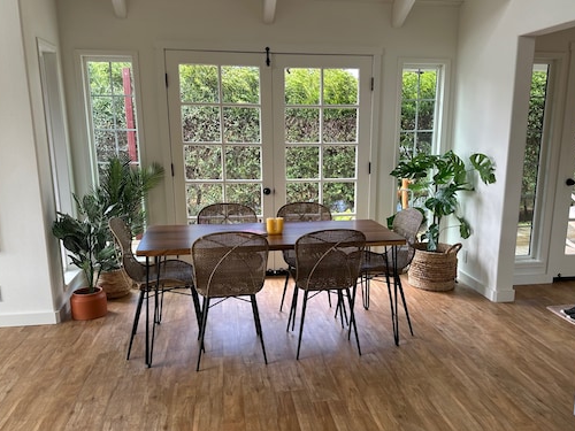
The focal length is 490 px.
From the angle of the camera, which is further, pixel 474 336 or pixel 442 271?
pixel 442 271

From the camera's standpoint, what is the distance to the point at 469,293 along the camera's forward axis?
4264 millimetres

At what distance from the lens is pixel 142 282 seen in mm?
3139

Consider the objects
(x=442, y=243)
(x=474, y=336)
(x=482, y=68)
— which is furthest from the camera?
(x=442, y=243)

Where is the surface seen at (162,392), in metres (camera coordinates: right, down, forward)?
(-0.68, 0.98, 2.69)

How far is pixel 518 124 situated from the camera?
3744 mm

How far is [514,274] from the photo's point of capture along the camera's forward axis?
14.5 ft

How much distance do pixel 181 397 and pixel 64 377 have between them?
75cm

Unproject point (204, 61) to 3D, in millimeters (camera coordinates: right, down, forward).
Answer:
(-726, -1348, 4422)

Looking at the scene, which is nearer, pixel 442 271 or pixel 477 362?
pixel 477 362

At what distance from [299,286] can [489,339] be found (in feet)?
4.64

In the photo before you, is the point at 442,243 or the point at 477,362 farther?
the point at 442,243

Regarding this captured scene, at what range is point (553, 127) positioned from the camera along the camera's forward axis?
4288mm

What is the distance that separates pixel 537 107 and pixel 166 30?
130 inches

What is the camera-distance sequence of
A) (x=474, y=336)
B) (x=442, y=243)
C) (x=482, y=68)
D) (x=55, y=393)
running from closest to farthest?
(x=55, y=393), (x=474, y=336), (x=482, y=68), (x=442, y=243)

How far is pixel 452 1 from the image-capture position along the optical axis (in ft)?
14.8

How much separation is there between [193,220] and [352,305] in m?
2.09

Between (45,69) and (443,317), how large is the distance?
373 cm

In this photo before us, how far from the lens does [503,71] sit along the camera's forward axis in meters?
3.85

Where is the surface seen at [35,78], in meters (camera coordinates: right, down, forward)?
(-1.74, -0.94, 3.53)

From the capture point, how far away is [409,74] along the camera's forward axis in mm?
4713

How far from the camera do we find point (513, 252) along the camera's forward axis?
399cm

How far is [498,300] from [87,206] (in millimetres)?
3402
